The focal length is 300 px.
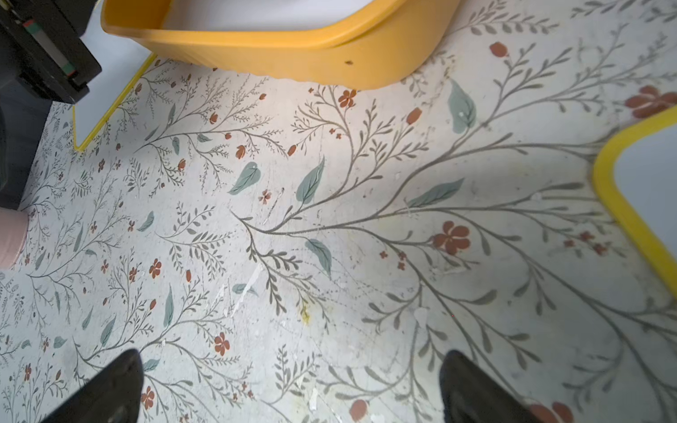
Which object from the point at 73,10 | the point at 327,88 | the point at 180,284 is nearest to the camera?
the point at 73,10

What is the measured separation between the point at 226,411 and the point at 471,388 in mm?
169

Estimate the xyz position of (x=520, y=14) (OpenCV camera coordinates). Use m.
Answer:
(0.094, -0.097, 0.170)

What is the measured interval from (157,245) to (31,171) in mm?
440

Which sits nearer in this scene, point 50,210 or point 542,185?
point 542,185

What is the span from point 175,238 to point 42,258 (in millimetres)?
292

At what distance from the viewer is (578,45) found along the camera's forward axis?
6.16 inches

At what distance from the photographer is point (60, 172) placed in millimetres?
398

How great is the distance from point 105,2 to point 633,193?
1.358 ft

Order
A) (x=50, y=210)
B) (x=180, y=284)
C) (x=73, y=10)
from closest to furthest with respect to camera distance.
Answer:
(x=73, y=10)
(x=180, y=284)
(x=50, y=210)

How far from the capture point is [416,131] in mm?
180

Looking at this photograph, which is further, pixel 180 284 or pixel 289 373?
pixel 180 284

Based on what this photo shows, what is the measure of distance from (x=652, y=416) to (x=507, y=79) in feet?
0.449

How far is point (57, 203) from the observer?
1.239ft

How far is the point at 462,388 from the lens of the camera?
0.304 ft

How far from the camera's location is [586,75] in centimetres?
15.3

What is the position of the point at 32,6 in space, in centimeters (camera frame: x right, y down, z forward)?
(-15.1, -9.4, 12.3)

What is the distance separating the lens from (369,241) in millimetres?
178

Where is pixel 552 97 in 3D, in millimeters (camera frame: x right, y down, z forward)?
(99, -51, 156)

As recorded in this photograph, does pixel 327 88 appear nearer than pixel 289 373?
No

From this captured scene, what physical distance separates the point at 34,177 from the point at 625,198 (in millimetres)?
710

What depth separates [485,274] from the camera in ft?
0.498

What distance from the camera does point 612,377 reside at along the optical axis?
0.129 meters
